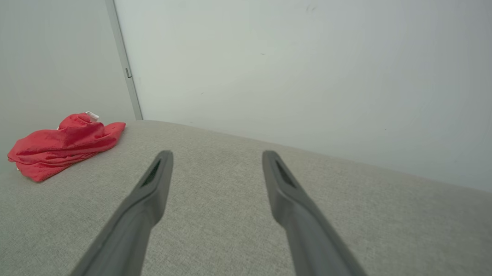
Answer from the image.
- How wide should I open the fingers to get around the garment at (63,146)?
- It measures about 2.9 in.
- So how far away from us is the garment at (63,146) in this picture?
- Maybe 15.8 in.
